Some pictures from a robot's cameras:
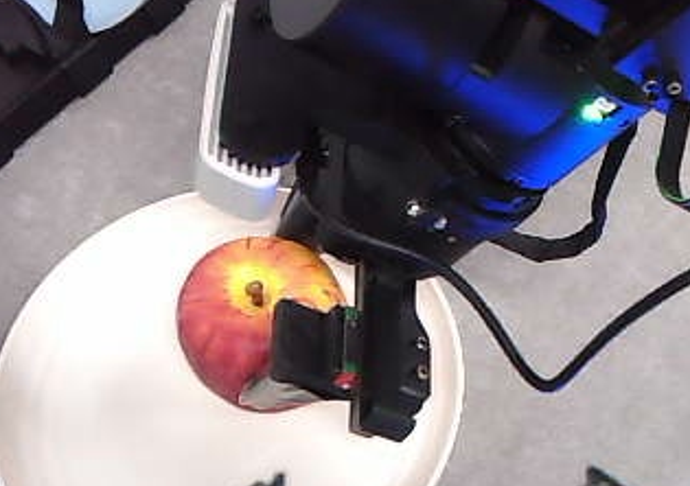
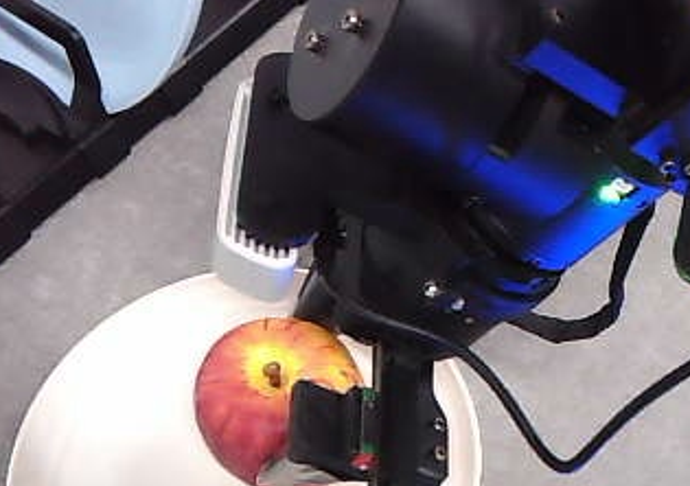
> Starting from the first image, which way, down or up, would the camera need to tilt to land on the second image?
up
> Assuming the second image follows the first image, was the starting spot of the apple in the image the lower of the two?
no
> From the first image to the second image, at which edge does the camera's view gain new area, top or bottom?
top
